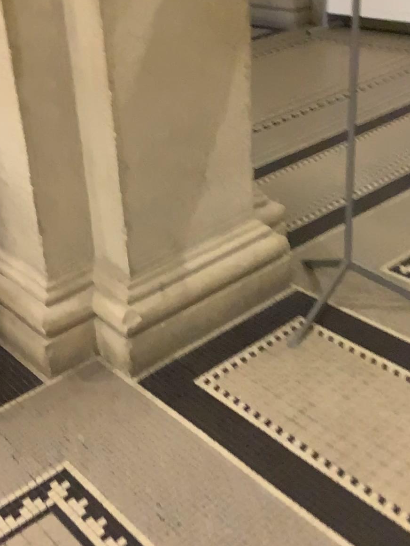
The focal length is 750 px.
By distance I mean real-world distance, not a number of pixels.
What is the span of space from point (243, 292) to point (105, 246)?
0.54 meters

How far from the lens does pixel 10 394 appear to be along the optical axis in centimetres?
227

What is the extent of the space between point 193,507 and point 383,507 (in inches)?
17.6

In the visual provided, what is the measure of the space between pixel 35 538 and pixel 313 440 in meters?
0.75

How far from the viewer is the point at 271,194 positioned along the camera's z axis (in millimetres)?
3408

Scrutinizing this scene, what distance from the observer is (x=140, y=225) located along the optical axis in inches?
87.2

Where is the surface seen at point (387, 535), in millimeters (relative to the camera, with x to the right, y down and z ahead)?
(407, 586, 1776)

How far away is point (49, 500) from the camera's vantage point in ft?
6.22

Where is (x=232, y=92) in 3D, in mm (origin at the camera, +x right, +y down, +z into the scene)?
(86, -554, 2270)

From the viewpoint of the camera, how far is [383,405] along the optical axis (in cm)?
215

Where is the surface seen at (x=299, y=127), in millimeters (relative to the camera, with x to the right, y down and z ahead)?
(527, -811, 4157)

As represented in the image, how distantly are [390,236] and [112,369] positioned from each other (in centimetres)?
130

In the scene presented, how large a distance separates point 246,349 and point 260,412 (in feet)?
1.01

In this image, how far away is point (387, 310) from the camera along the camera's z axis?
2.56 metres

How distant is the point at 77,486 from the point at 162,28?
1.23 metres

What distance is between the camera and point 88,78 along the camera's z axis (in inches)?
79.0

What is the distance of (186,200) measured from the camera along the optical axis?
2.31 metres

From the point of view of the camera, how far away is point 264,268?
2.59m
